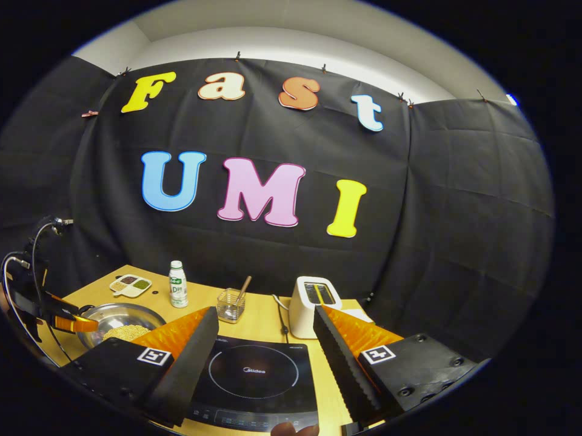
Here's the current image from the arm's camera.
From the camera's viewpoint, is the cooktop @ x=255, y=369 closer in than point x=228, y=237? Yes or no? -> yes
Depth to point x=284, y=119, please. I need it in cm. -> 92 cm
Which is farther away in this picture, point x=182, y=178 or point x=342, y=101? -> point x=342, y=101
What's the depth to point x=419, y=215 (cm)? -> 102 cm
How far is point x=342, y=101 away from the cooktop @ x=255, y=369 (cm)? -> 147 cm
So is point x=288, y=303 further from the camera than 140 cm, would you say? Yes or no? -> no
